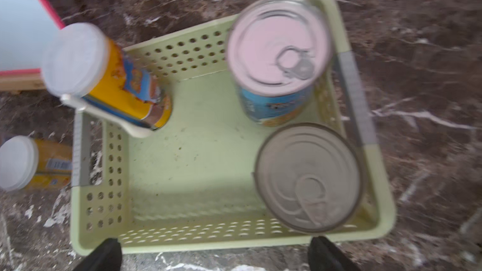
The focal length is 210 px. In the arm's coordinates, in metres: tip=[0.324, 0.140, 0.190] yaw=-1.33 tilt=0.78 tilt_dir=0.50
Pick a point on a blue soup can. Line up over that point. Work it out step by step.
Blue soup can: pixel (278, 40)
Where the gripper would land: (248, 216)
Gap right in the picture ~ 0.041 m
Gap up in the picture ~ 0.142 m
Picture right, in the arm's axes = (cos(yaw), sin(yaw)) = (cos(-1.33), sin(-1.33)) = (0.238, -0.971)
Picture up, in the arm's axes = (-sin(yaw), cos(yaw)) = (0.971, 0.238)
Move = gap right * picture right + gap up * picture up = 0.041 * (0.238, -0.971) + 0.142 * (0.971, 0.238) = (0.148, -0.006) m
New position = tip + move = (0.324, 0.140) + (0.148, -0.006) = (0.472, 0.134) m
Distance to move = sqrt(0.148**2 + (-0.006)**2) = 0.148 m
Lined up already (within 0.02 m)? 0.148 >= 0.02, so no
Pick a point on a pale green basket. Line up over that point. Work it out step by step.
Pale green basket: pixel (175, 198)
Where the gripper would land: (248, 216)
Gap right in the picture ~ -0.096 m
Gap up in the picture ~ 0.019 m
Picture right, in the arm's axes = (cos(yaw), sin(yaw)) = (cos(-1.33), sin(-1.33)) = (0.238, -0.971)
Picture up, in the arm's axes = (-sin(yaw), cos(yaw)) = (0.971, 0.238)
Move = gap right * picture right + gap up * picture up = -0.096 * (0.238, -0.971) + 0.019 * (0.971, 0.238) = (-0.004, 0.098) m
New position = tip + move = (0.324, 0.140) + (-0.004, 0.098) = (0.320, 0.238) m
Distance to move = sqrt((-0.004)**2 + 0.098**2) = 0.098 m
Lined up already (within 0.02 m)? 0.098 >= 0.02, so no
